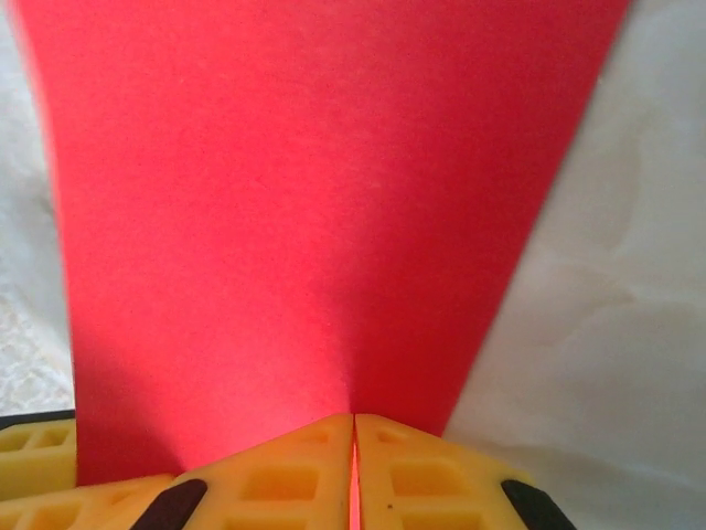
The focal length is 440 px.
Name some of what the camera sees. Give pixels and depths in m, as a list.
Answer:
- paper [310,199]: 0.076 m

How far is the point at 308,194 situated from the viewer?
0.08m

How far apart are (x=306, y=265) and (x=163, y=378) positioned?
0.06 m

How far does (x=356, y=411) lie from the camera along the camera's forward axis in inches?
3.61

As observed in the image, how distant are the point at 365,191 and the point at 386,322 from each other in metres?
0.02

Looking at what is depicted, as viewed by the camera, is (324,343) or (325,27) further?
(324,343)

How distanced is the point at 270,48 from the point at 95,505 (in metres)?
0.11

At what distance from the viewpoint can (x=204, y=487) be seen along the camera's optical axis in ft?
0.20

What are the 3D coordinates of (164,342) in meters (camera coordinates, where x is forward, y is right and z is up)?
(0.107, -0.047, -0.018)

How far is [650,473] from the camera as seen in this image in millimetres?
64

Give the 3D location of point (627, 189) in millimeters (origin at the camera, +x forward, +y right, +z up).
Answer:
(51, 33, 10)

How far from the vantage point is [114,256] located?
102 mm

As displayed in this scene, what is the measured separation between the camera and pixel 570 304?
0.06 m

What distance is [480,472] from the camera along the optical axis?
6.6 cm

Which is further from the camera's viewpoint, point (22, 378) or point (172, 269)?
point (22, 378)

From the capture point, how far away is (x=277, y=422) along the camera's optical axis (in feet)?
0.34

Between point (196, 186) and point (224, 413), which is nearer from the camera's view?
point (196, 186)
